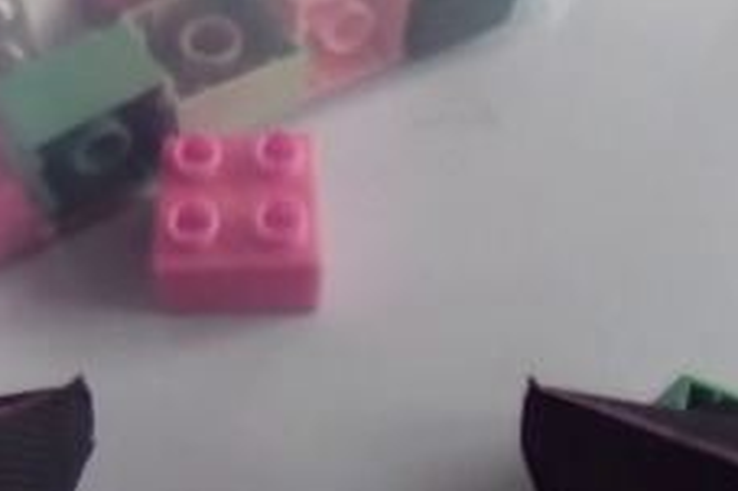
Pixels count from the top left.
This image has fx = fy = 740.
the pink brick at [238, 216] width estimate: 3.0 cm
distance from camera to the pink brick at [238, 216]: 13.7 cm
